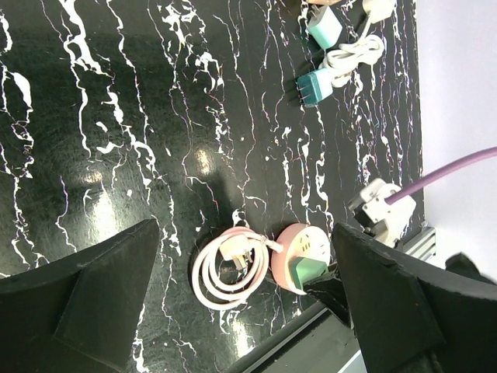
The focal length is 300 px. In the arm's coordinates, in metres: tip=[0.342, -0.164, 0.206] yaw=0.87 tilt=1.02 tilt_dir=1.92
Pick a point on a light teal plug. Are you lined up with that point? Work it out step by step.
Light teal plug: at (324, 27)
Where the gripper would land if lowered straight down: (122, 202)
Error right in the picture: about 0.271 m
Error up in the picture: about 0.245 m
Picture right, in the arm's axes = (cos(yaw), sin(yaw)) = (cos(0.87), sin(0.87)) = (0.645, 0.764)
Picture up, in the arm's axes = (-sin(yaw), cos(yaw)) = (-0.764, 0.645)
Move = error right * picture right + error up * picture up = 0.271 * (0.645, 0.764) + 0.245 * (-0.764, 0.645) = (-0.012, 0.365) m
New position = tip + move = (0.342, -0.164) + (-0.012, 0.365) = (0.330, 0.201) m
Distance to move = sqrt((-0.012)^2 + 0.365^2) = 0.365 m
Lined up (within 0.02 m)? 0.365 >= 0.02, so no
